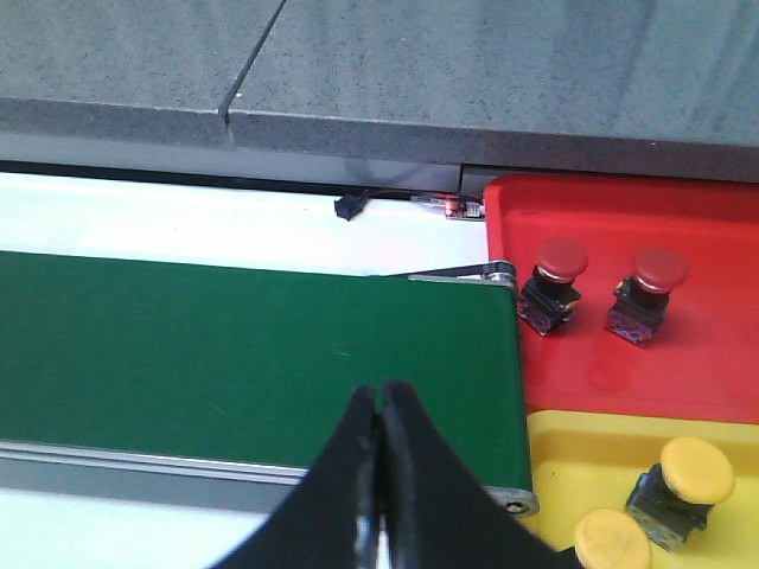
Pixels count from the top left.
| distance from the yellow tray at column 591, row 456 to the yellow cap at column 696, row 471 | 85 millimeters. |
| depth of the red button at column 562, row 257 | 428 millimeters. |
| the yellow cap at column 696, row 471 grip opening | 37 millimeters. |
